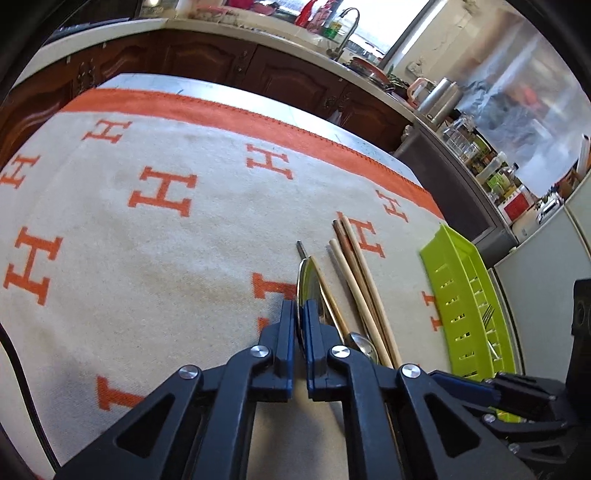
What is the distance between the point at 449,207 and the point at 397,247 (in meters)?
0.62

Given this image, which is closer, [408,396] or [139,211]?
[408,396]

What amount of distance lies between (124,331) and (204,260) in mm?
63

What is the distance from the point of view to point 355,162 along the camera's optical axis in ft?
1.01

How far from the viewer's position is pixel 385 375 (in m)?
0.07

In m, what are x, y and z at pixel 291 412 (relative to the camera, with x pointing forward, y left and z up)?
(0.099, 0.001, -0.086)

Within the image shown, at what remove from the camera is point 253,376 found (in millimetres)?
72

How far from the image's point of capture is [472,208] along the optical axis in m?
0.57

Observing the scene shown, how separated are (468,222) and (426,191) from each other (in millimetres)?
331

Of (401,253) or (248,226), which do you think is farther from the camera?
(401,253)

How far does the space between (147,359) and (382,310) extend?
0.16 m

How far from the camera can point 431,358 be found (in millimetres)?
164

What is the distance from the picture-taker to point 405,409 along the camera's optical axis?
0.178ft

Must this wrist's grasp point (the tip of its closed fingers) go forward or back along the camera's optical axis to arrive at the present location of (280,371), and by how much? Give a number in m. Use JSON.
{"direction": "back", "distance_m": 0.056}

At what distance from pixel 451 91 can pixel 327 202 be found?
3.690ft

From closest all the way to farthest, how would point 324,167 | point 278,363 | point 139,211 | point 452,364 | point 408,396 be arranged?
point 408,396
point 278,363
point 139,211
point 452,364
point 324,167

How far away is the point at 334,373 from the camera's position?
0.243 feet

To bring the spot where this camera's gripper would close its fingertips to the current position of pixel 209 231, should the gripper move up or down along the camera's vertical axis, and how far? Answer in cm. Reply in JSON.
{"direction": "up", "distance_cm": 4.7}

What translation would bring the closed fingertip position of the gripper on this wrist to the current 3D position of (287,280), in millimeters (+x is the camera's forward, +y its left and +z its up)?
(16, 4, 15)

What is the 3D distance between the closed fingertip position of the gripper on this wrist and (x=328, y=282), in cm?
4.0

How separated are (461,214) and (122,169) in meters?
0.85

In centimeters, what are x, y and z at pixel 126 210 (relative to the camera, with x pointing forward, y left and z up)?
(11.8, 10.9, 2.6)

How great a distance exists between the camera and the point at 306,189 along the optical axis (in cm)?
21.2

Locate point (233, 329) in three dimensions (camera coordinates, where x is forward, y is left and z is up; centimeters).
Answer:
(11.3, 3.2, -4.2)

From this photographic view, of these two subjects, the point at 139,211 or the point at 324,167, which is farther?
the point at 324,167

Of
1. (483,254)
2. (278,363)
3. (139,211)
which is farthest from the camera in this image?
(483,254)

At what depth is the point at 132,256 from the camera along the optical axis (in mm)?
106
